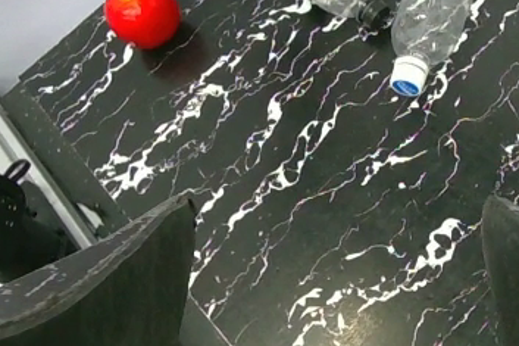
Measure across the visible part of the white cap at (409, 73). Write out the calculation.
True size ≈ 3.4 cm
Endpoints: (406, 94), (413, 57)
Size in pixels = √((413 − 406)² + (94 − 57)²) = 38 px
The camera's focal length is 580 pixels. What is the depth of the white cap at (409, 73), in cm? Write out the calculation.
Distance = focal length × true size / size in pixels = 580 × 3.4 / 38 = 51.9 cm
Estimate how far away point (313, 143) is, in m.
0.55
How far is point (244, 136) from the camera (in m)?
0.57
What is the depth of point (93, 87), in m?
0.66
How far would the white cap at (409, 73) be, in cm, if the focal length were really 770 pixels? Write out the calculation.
Distance = focal length × true size / size in pixels = 770 × 3.4 / 38 = 68.9 cm
